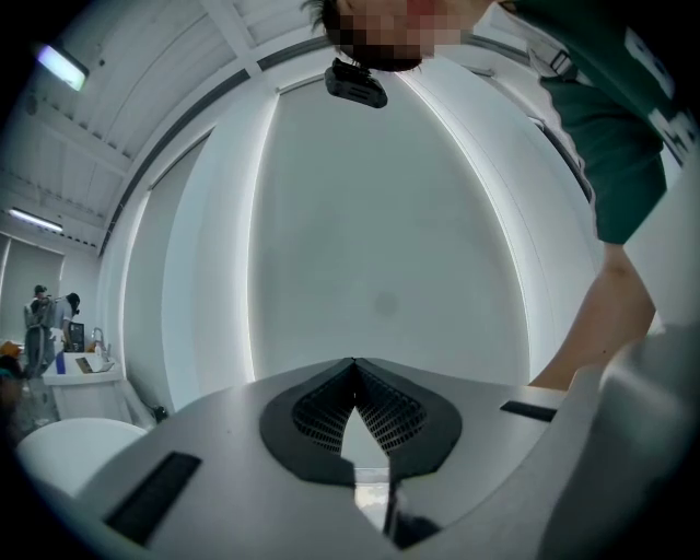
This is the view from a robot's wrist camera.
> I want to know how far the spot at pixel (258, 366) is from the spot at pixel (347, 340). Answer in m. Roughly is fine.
My estimate is 0.27 meters.
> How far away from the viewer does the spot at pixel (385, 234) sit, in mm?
Somewhere near 390 millimeters.
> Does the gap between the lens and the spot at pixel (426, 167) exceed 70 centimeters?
no
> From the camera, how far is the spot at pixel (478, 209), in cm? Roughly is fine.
The spot at pixel (478, 209) sits about 36 centimeters away.
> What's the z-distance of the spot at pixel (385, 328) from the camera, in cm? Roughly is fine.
I'd say 36 centimeters.
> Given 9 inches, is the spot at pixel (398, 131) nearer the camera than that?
no
